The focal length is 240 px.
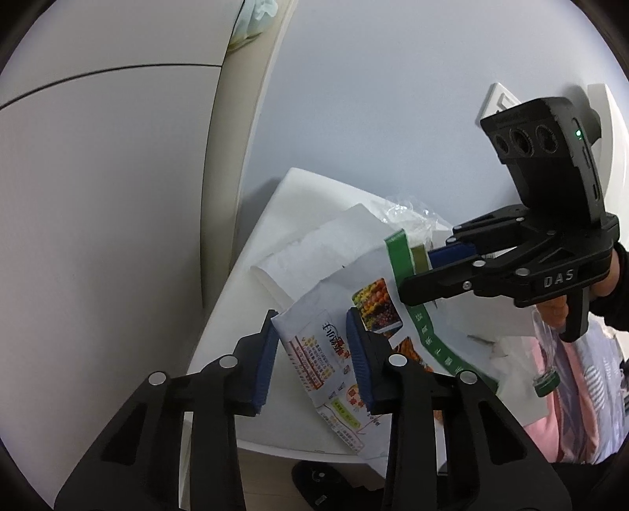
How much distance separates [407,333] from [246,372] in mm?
104

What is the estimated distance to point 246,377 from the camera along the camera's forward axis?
71 millimetres

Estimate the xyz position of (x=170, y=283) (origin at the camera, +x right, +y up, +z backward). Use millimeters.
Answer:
(-202, -39, -299)

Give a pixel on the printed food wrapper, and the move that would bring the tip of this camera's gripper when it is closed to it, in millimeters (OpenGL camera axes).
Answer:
(334, 353), offset (11, -15, 15)

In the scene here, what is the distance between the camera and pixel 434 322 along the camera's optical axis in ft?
0.48

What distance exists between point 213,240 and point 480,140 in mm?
520

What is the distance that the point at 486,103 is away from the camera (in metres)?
0.26

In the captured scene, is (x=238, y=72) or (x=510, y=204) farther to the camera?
(x=510, y=204)

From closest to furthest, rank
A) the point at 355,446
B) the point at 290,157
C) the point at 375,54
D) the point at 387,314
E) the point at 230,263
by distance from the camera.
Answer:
the point at 355,446 → the point at 387,314 → the point at 375,54 → the point at 290,157 → the point at 230,263

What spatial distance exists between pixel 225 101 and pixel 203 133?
0.217 ft

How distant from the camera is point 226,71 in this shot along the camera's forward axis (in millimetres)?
247

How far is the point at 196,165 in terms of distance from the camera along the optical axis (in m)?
0.28

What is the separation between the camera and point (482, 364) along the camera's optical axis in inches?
6.49

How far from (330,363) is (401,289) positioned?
5.9 centimetres

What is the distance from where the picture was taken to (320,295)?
117 mm

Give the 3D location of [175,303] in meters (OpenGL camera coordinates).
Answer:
(-0.217, -0.075, -0.335)

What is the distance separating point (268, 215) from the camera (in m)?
0.24

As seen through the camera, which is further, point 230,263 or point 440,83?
point 230,263

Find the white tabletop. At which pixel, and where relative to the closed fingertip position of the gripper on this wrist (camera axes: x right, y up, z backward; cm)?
(298,219), offset (-1.4, 7.1, -11.5)
